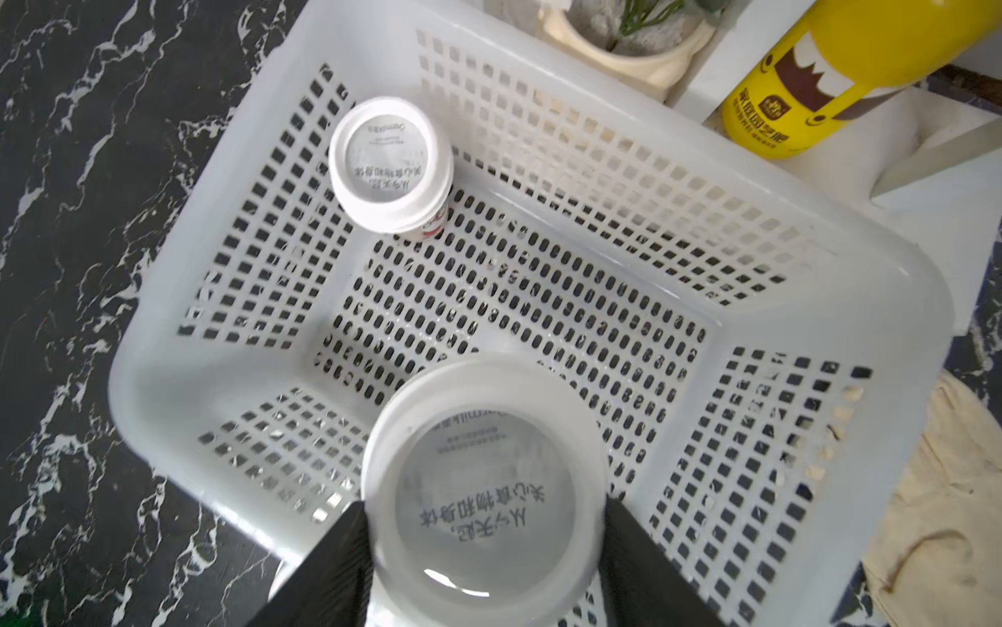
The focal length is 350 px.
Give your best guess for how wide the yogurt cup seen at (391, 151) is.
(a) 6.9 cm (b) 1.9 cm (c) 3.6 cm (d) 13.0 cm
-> (a)
